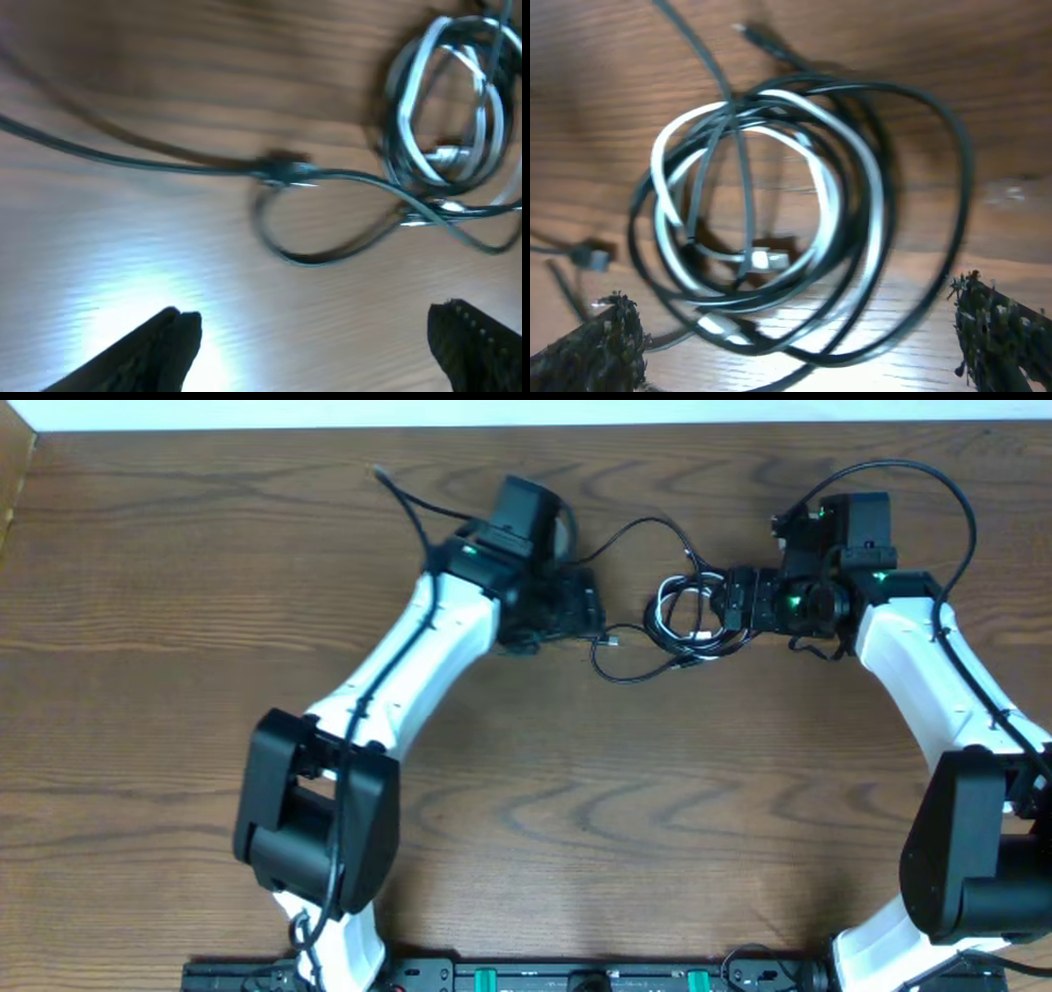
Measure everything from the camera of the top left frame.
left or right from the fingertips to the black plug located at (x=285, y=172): left
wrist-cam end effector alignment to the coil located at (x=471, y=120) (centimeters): right: 12, then up: 1
